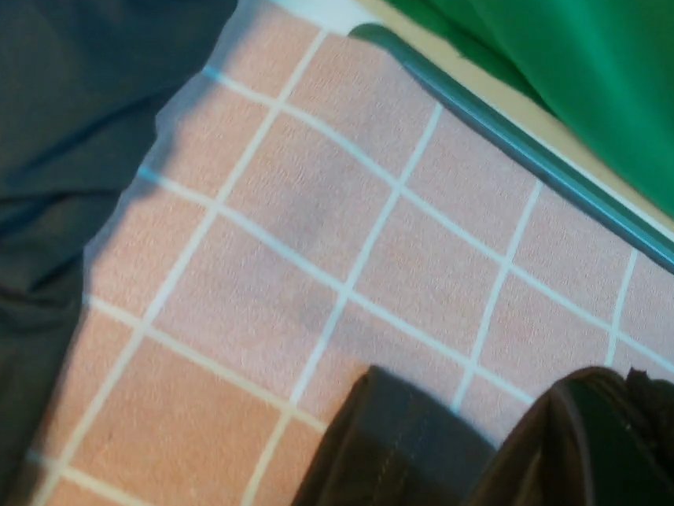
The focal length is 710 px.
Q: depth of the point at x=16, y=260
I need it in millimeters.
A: around 178 millimeters
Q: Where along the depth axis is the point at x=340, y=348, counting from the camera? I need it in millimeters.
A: around 212 millimeters
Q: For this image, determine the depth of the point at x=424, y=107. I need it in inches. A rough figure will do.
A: around 10 inches
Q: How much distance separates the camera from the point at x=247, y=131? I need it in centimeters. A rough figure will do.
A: around 22 centimeters
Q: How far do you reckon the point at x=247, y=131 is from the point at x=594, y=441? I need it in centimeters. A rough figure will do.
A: around 15 centimeters
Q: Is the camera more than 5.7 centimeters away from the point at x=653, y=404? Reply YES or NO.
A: YES
